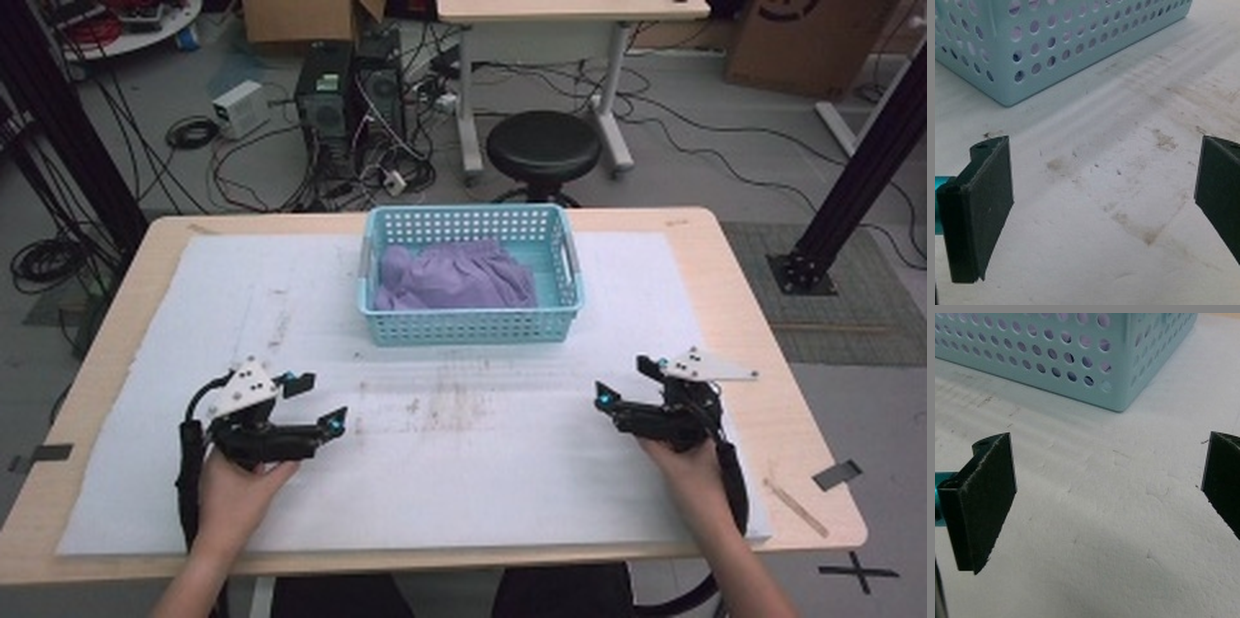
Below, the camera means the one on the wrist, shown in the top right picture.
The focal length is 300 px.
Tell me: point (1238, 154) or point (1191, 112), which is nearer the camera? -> Point (1238, 154).
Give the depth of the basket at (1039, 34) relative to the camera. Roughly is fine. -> 20 centimeters.
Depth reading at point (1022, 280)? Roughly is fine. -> 13 centimeters.
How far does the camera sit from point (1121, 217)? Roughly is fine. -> 16 centimeters.
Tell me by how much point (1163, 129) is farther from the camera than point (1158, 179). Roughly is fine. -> 3 centimeters.
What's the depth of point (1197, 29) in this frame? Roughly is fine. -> 35 centimeters.
